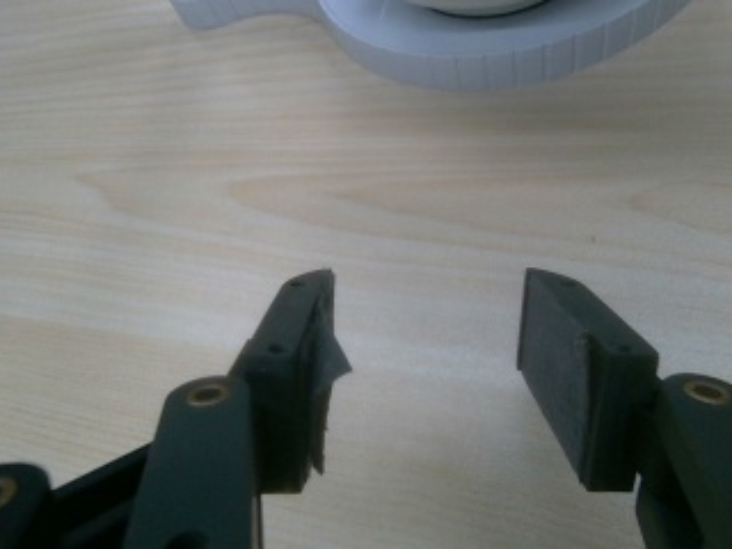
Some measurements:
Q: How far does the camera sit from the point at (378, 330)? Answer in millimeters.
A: Somewhere near 155 mm.
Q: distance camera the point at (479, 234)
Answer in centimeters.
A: About 16 cm from the camera.
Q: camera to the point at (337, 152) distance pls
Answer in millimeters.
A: 192 mm.
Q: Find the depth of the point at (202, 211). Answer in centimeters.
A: Estimated at 20 cm.
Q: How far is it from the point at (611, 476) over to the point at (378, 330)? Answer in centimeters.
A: Estimated: 9 cm.
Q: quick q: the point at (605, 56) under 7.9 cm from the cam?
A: no
